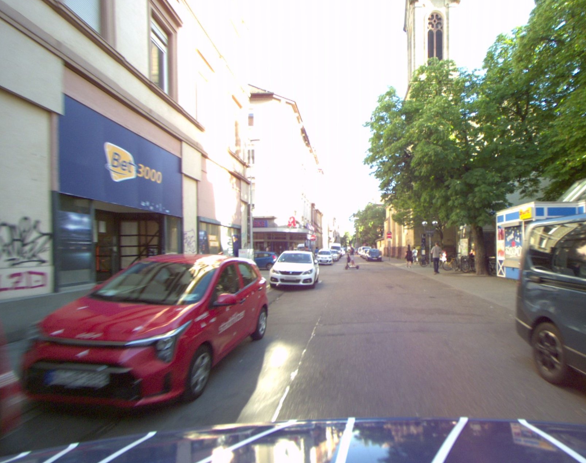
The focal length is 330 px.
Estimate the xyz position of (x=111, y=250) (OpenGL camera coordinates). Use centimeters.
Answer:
(-562, -67, -1192)

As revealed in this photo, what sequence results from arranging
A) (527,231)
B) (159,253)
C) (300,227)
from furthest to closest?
1. (300,227)
2. (527,231)
3. (159,253)

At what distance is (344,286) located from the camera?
14132mm

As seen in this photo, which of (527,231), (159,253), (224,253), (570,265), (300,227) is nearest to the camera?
(570,265)

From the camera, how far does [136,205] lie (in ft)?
30.0

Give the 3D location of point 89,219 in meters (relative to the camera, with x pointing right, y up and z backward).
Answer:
(-4.02, 0.21, -7.73)

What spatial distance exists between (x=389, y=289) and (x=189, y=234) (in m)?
7.52

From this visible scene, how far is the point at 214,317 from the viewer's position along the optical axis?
4.16m

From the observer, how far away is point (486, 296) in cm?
1023

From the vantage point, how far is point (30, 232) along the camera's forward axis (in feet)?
21.2

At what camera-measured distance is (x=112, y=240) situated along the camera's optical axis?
1275 cm

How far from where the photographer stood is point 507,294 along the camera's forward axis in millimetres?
10250

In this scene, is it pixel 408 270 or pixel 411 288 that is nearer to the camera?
pixel 411 288

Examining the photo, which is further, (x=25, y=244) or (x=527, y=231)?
(x=527, y=231)

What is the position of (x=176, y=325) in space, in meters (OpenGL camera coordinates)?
(-1.17, -1.00, -3.74)

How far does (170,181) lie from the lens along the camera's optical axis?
421 inches

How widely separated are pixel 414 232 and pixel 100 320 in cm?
3222

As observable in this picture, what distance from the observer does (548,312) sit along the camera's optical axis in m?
3.25

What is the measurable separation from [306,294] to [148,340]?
9.21 meters

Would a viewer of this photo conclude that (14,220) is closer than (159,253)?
Yes

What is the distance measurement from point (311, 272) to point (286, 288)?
1.66m

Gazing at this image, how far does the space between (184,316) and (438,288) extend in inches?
440

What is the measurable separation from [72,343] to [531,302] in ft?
16.4
